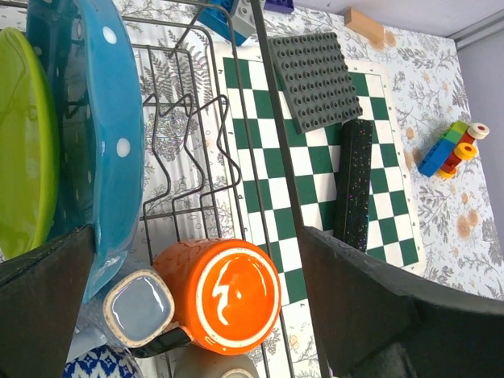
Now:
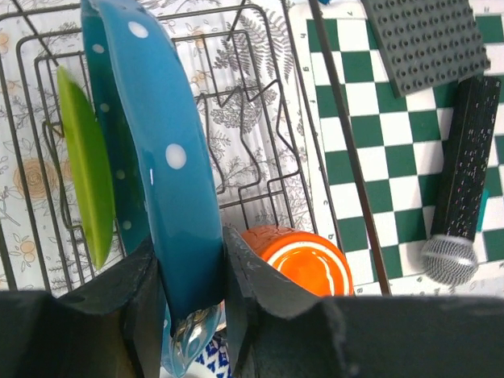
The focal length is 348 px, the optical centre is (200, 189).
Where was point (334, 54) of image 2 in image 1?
[246, 91]
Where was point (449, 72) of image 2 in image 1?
[336, 115]
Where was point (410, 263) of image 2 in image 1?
hidden
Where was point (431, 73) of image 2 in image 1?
[323, 115]
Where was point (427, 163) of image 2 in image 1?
[324, 192]
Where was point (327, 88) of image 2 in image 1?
[242, 121]
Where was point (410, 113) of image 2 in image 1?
[309, 148]
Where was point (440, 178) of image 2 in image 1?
[335, 205]
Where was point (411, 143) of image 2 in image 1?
[311, 174]
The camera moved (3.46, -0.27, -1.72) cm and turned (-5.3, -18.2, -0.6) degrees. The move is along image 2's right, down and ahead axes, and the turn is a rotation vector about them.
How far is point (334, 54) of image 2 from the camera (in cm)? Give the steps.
In image 1: (246, 91)
Lens distortion: small
Corrected for the turn = (246, 91) rotated by (5.3, 18.2, 0.6) degrees = (373, 44)
Shift in x = 373 - 334 = 39 px
Pixels from centre = 373 - 200 = 173 px
Depth = (focal length * move right - pixels from centre * move ahead) / shift = (348 * 3.46 - 173 * (-1.72)) / 39 = (1204.08 - (-297.56)) / 39 = 1501.64 / 39 = 38.5 cm
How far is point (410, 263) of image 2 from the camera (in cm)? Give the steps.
In image 1: hidden, so can't triangulate
Depth: about 38.7 cm
